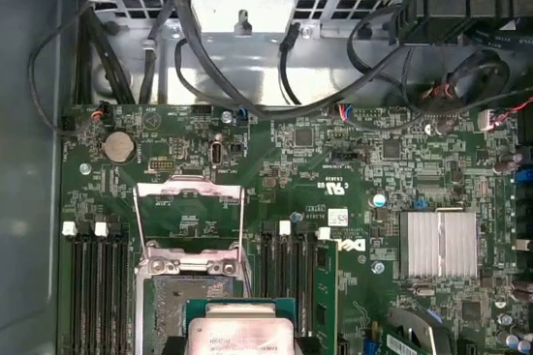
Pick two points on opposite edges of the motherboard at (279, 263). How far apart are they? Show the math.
Real span ~ 30.3 cm
Edge pixels: (60, 258), (523, 270)
Apparent span = sqrt((523 - 60)**2 + (270 - 258)**2) = 463 px
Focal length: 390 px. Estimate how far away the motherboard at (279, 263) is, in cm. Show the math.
Depth = focal length * real span / apparent span = 390 * 30.3 / 463 = 25.5 cm
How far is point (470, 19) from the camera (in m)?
0.184
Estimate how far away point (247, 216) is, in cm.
25.4
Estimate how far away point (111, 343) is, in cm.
25.2
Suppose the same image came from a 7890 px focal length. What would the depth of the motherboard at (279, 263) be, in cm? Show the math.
Depth = focal length * real span / apparent span = 7890 * 30.3 / 463 = 516.3 cm
